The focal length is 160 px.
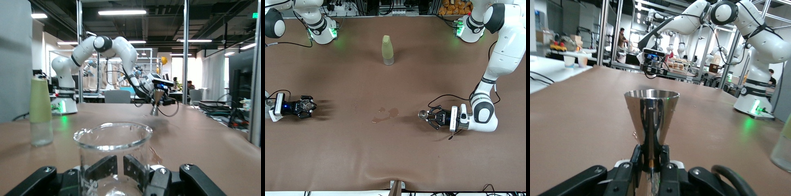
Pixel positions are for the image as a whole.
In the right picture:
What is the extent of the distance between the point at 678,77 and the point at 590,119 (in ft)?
5.772

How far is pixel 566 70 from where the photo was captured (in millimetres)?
1011

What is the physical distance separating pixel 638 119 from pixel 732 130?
586mm

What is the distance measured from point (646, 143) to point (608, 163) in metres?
0.224

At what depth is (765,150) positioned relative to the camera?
0.506 meters

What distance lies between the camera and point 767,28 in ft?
2.423

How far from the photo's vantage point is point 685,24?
2.770 feet

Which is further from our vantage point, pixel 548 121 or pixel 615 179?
pixel 548 121

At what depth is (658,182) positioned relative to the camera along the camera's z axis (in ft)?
0.449

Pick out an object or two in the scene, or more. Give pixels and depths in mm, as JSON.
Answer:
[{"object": "jigger", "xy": [651, 116], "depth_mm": 120}]

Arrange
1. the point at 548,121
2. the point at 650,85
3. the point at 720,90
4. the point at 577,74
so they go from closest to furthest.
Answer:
1. the point at 548,121
2. the point at 577,74
3. the point at 650,85
4. the point at 720,90

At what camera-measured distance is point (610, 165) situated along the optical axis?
31.2cm

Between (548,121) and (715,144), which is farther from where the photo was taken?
(715,144)

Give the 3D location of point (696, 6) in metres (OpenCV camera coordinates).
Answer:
(0.183, -0.482, 0.813)

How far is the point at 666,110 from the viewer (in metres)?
0.122

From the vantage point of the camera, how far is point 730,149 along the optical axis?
1.531ft

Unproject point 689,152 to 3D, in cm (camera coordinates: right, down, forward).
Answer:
(7.2, 13.8, 40.9)

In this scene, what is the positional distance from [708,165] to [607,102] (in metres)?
0.437
